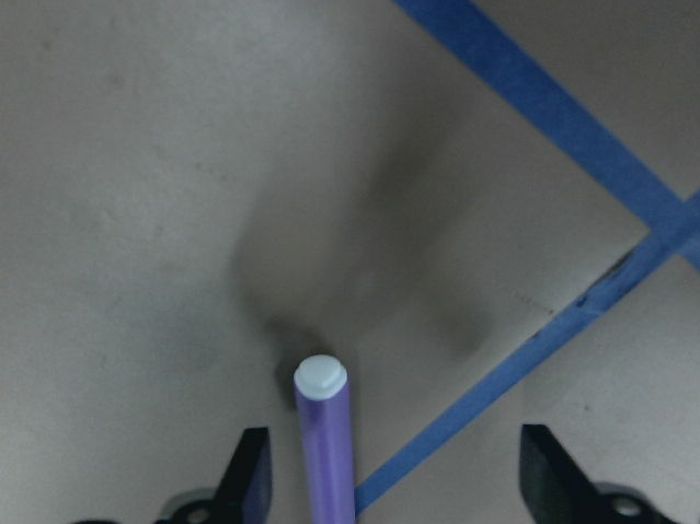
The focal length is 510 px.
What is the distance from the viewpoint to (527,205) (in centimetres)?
12.9

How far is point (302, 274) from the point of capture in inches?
5.45

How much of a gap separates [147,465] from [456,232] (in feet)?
0.434

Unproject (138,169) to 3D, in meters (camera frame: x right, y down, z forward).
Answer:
(-0.051, -0.022, 0.123)

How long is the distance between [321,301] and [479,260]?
0.147ft

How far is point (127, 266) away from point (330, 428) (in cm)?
7.4

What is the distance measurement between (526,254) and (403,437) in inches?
2.99

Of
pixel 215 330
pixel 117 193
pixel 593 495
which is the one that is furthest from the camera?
pixel 215 330

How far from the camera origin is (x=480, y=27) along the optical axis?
109 millimetres

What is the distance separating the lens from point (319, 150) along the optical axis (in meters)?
0.121

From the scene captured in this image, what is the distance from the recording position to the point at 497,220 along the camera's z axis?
0.131 m

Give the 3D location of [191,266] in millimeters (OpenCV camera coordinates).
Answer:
(-43, 1, 137)

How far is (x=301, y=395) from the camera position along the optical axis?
0.480 ft

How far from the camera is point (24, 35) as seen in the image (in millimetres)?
108

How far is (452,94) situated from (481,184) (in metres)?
0.024

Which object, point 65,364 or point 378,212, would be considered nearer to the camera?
point 378,212

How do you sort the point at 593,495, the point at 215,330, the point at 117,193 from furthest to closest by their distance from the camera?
1. the point at 215,330
2. the point at 117,193
3. the point at 593,495

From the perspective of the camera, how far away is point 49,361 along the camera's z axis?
0.499 ft

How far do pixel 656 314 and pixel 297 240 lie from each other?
10.6cm

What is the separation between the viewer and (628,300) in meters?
0.144

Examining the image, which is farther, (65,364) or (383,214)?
(65,364)

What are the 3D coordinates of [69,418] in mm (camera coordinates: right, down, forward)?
(-90, 51, 164)

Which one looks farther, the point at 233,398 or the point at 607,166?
the point at 233,398
